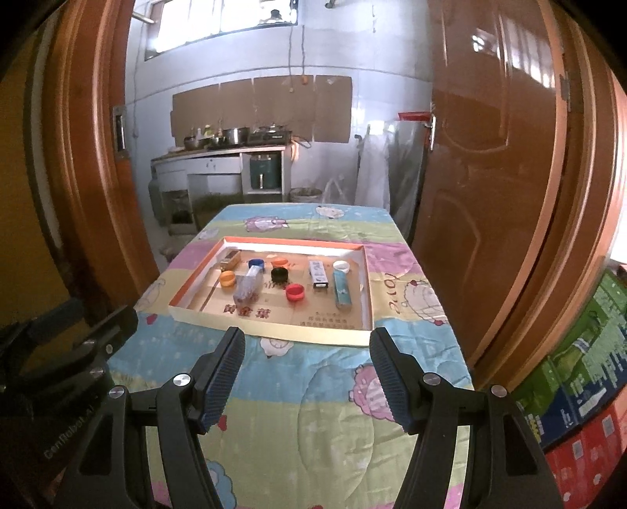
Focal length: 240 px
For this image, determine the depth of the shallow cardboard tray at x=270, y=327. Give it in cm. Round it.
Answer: 30 cm
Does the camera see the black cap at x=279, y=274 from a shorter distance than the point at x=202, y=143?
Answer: Yes
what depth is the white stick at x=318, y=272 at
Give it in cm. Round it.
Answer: 42 cm
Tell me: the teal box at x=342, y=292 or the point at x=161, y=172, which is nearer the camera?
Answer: The teal box at x=342, y=292
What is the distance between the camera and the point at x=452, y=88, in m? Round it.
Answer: 0.62 m
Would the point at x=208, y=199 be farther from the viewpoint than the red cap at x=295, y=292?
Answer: Yes
